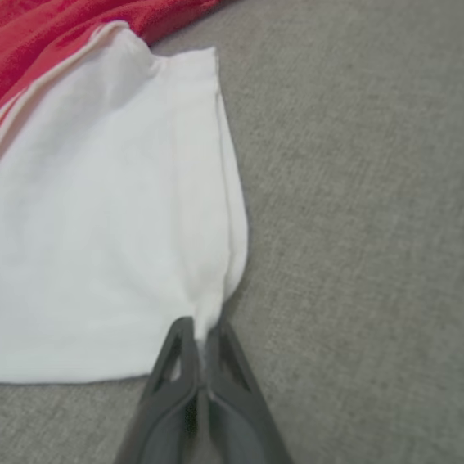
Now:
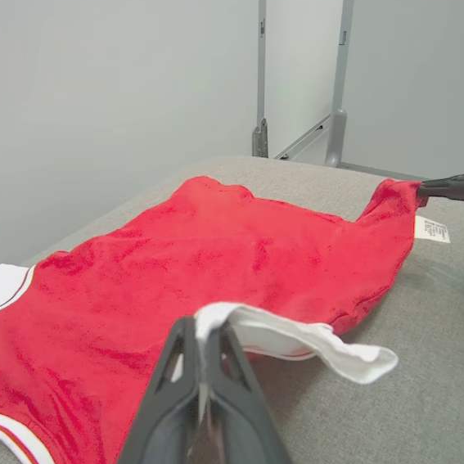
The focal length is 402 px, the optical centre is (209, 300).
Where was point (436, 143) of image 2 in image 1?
out of view
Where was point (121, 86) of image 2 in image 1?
out of view
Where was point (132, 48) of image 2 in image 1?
out of view
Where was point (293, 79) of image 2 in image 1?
out of view
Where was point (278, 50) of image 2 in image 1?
out of view
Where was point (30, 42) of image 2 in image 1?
out of view
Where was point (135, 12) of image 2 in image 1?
out of view
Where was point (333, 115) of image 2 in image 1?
out of view
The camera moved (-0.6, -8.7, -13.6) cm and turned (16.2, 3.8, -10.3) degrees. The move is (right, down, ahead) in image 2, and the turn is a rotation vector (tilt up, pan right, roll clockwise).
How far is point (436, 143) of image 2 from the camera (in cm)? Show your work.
Match in image 1: out of view, so can't triangulate
Depth ≈ 105.7 cm
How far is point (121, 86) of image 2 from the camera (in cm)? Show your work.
Match in image 1: out of view, so can't triangulate
Depth ≈ 78.6 cm
